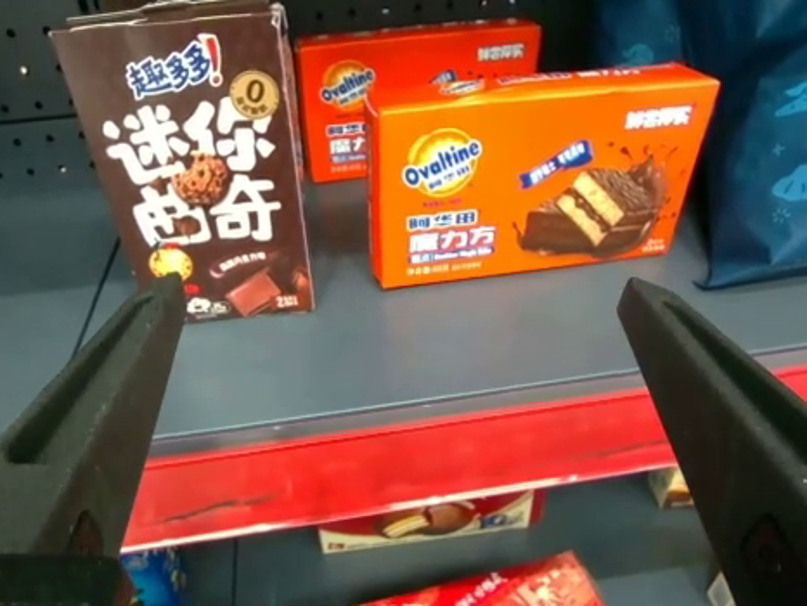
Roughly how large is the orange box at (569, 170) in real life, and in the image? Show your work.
Physical size ≈ 17.2 cm
Opposite edges: (370, 190), (695, 159)
Size in the image = sqrt((695 - 370)^2 + (190 - 159)^2) = 326 px
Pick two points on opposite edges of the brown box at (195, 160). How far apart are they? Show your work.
Physical size ≈ 9.0 cm
Opposite edges: (97, 170), (298, 150)
Size in the image = sqrt((298 - 97)^2 + (170 - 150)^2) = 202 px
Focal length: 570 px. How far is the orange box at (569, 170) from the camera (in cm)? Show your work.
Depth = focal length * physical size / size in the image = 570 * 17.2 / 326 = 30.1 cm
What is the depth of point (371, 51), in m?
0.391
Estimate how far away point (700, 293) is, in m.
0.300
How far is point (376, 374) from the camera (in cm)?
26.7
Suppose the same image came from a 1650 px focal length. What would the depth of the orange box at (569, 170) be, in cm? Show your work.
Depth = focal length * physical size / size in the image = 1650 * 17.2 / 326 = 87.1 cm
